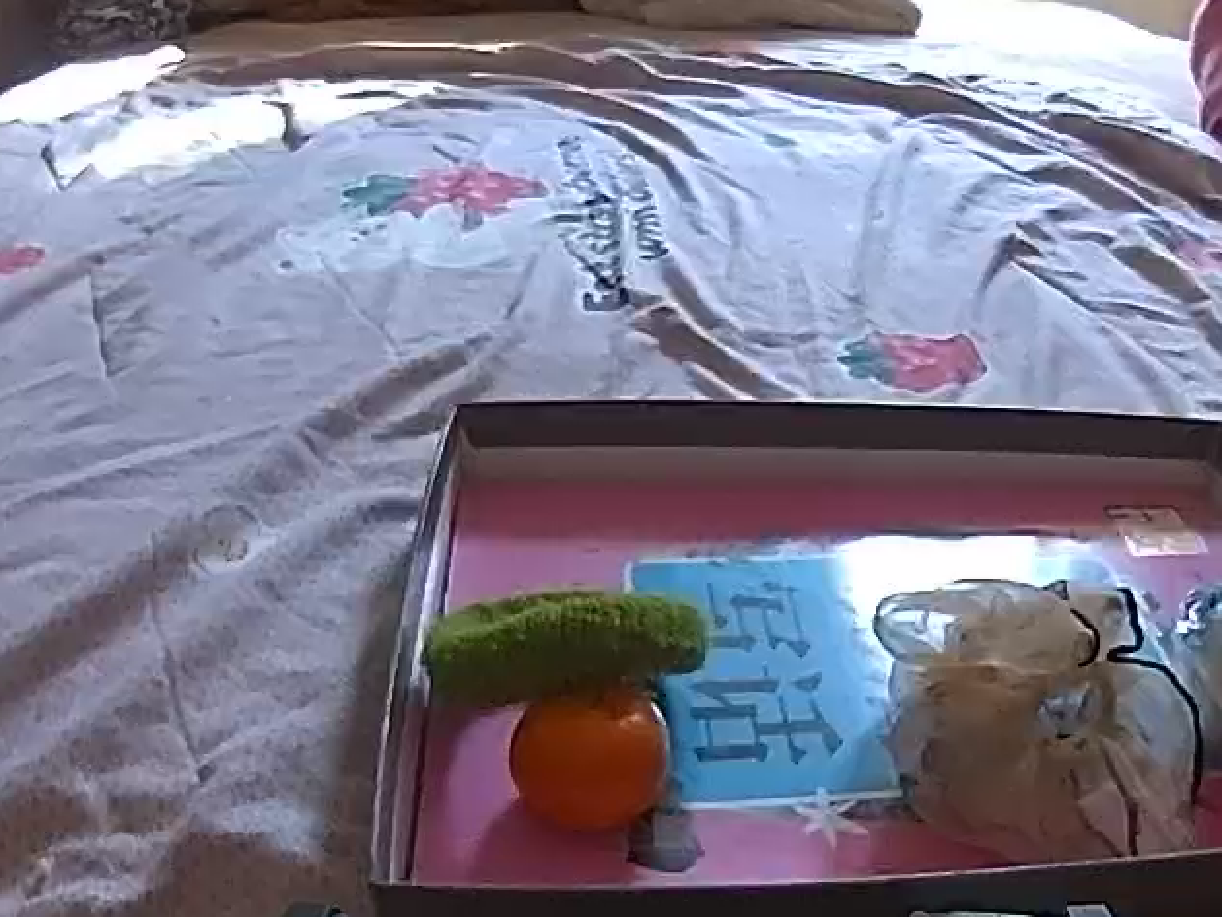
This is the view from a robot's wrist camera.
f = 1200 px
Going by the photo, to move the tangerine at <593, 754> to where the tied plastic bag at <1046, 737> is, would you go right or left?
right
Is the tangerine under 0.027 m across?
nope
